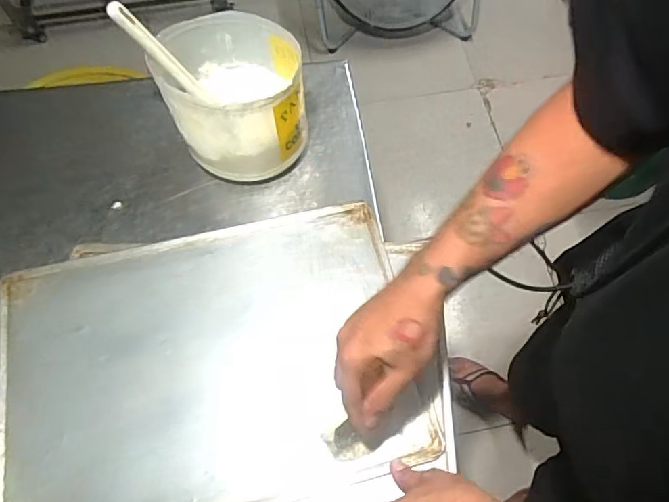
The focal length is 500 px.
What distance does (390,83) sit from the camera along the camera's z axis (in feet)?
5.98

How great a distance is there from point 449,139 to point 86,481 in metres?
1.49

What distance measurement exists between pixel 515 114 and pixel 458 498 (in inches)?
62.46

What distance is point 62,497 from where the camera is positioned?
526 millimetres

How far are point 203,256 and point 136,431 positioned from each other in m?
0.21

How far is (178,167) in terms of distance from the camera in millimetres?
723

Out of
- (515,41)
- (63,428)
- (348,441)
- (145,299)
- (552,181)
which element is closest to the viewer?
(552,181)

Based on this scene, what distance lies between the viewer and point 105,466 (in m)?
0.54

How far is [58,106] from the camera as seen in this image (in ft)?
2.51

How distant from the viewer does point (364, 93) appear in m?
1.80

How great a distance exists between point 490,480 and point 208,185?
1032 millimetres

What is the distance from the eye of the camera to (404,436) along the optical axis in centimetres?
53.5

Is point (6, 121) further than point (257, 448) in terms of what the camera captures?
Yes

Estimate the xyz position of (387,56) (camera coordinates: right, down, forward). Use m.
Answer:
(0.201, -0.712, 1.874)

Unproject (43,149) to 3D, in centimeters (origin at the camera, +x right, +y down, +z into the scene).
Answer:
(-38.8, -13.5, 73.1)

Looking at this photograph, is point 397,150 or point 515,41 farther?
point 515,41

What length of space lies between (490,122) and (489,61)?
28.5 centimetres

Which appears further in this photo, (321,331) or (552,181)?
(321,331)

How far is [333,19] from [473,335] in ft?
4.45

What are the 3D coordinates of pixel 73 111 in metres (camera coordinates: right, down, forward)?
(-0.363, -0.195, 0.761)

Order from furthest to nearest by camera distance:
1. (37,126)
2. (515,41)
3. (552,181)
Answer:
(515,41)
(37,126)
(552,181)

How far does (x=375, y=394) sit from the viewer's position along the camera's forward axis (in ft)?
1.44

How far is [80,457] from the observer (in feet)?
1.78
